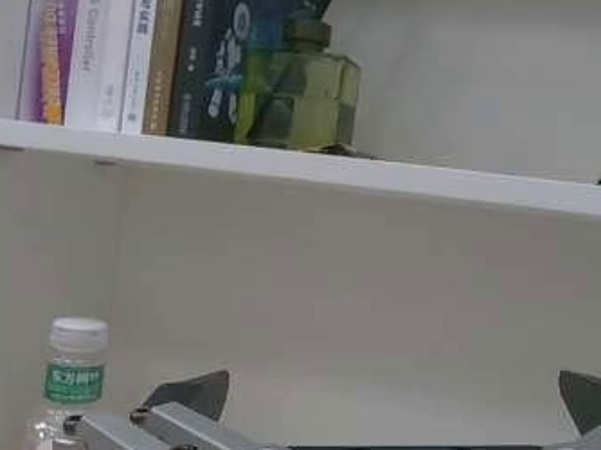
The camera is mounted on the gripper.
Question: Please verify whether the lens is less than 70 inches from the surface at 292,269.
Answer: yes

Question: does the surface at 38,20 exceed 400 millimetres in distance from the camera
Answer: yes

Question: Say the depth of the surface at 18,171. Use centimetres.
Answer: approximately 60.1 centimetres

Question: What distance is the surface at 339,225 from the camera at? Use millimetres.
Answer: approximately 697 millimetres

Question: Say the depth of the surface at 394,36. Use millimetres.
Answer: approximately 684 millimetres

